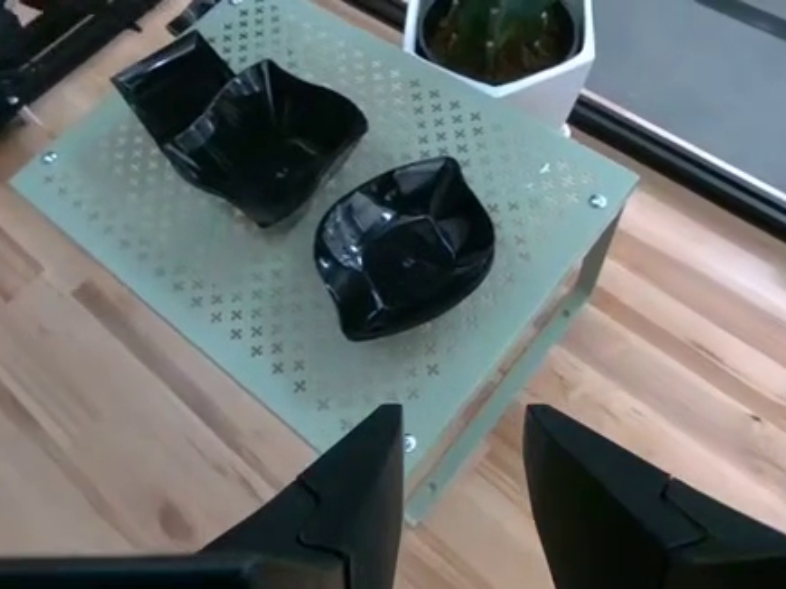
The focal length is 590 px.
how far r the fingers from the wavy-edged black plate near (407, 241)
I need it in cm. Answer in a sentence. The straight-line distance between the gripper tips and the wavy-edged black plate near (407, 241) is 19.8 cm.
